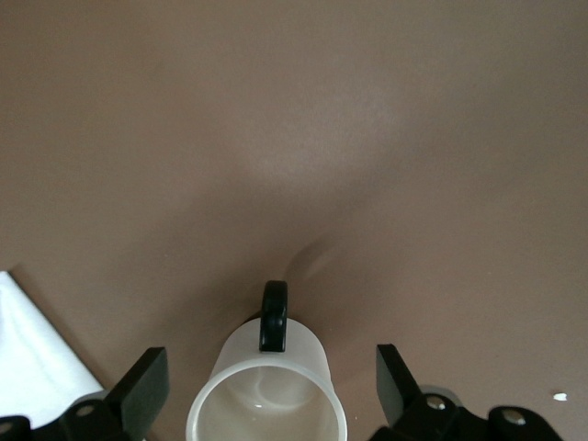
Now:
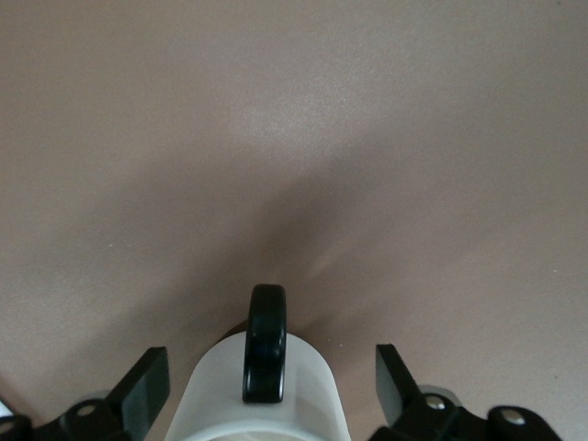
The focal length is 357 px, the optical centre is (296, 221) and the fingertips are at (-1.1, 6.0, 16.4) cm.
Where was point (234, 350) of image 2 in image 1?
[253, 328]
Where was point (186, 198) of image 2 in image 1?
[218, 223]
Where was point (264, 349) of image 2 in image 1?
[272, 320]
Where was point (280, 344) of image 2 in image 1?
[283, 316]
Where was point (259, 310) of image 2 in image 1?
[270, 296]
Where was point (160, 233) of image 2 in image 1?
[200, 248]
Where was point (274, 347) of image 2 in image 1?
[279, 319]
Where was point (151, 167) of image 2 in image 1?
[194, 201]
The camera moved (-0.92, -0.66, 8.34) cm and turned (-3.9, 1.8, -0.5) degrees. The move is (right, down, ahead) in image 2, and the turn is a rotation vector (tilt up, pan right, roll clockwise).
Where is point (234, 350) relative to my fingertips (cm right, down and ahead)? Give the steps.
Same point in image 1: (253, 328)
Lens distortion: small
With the camera's turn undone = (253, 328) rotated by (3.9, -1.8, 0.5) degrees = (242, 302)
Parallax in y = 302 − 350 = -48 px
Pixels from centre = 302 − 221 = 81 px
Depth = (focal length × move down − pixels from centre × move ahead) ÷ parallax = (357 × (-0.66) − 81 × 8.34) ÷ (-48) = (-235.62 − 675.54) ÷ (-48) = -911.16 ÷ (-48) = 19.0 cm
Right of the camera = (x − centre x) × depth ÷ focal length = (234 − 296) × 19.0 ÷ 357 = -3.3 cm
Down from the camera = (y − centre y) × depth ÷ focal length = (350 − 221) × 19.0 ÷ 357 = 6.9 cm
Offset = (right, down, depth) − fingertips = (-3.3, 6.9, 19.0) − (-1.1, 6.0, 16.4) = (-2.2, 0.9, 2.6) cm
If I closed now, would that point be between the fingertips? no
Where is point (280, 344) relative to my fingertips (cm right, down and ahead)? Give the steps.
Same point in image 1: (283, 316)
Lens distortion: small
With the camera's turn undone = (283, 316) rotated by (3.9, -1.8, 0.5) degrees = (271, 290)
Parallax in y = 290 − 344 = -54 px
Pixels from centre = 290 − 221 = 69 px
Depth = (focal length × move down − pixels from centre × move ahead) ÷ parallax = (357 × (-0.66) − 69 × 8.34) ÷ (-54) = (-235.62 − 575.46) ÷ (-54) = -811.08 ÷ (-54) = 15.0 cm
Right of the camera = (x − centre x) × depth ÷ focal length = (280 − 296) × 15.0 ÷ 357 = -0.7 cm
Down from the camera = (y − centre y) × depth ÷ focal length = (344 − 221) × 15.0 ÷ 357 = 5.2 cm
Offset = (right, down, depth) − fingertips = (-0.7, 5.2, 15.0) − (-1.1, 6.0, 16.4) = (0.4, -0.8, -1.4) cm
If I closed now, would that point be between the fingertips? yes
